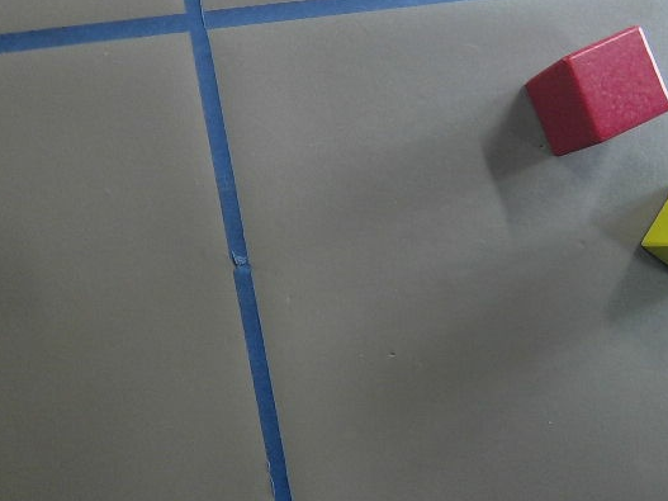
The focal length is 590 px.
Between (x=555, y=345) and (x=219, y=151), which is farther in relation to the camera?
(x=555, y=345)

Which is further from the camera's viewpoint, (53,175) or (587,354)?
(587,354)

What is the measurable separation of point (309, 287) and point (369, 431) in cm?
9.2

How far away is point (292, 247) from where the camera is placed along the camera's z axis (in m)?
0.33

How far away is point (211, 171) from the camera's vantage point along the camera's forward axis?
0.33 metres

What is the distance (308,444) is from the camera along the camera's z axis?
337 millimetres

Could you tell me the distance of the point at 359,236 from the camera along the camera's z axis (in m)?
0.34

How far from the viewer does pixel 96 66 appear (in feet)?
1.05

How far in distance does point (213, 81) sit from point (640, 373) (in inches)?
12.25

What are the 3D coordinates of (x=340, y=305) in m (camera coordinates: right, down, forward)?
(0.004, 0.031, 0.338)

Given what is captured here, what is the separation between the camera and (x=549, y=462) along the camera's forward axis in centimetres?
35.5

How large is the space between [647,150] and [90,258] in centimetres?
33.4

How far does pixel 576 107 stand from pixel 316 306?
0.584 ft

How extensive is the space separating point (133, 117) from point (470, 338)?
0.23m

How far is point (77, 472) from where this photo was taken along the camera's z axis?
321 millimetres

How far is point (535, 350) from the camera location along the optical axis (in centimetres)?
35.3

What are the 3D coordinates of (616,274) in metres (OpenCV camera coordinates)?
(0.175, 0.015, 0.359)

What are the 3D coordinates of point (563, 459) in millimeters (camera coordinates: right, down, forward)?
(142, 129, 356)

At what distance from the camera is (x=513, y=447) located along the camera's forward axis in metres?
0.35

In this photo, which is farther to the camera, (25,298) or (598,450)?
(598,450)

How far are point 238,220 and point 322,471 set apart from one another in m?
0.15
